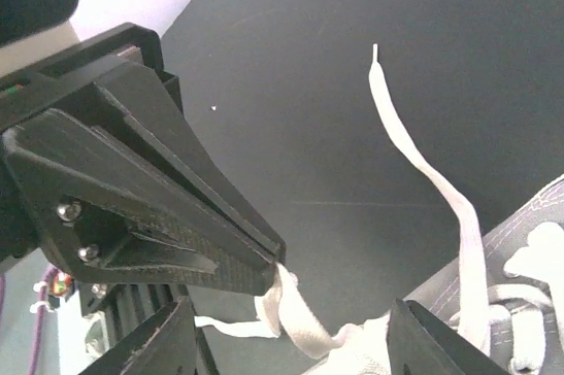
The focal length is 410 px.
Laterally, the shoe at <526, 293> lies away from the gripper tips by 75 mm right.
Counting only the direction the gripper points, the shoe at <526, 293> is ahead of the jaw tips by 29 mm.
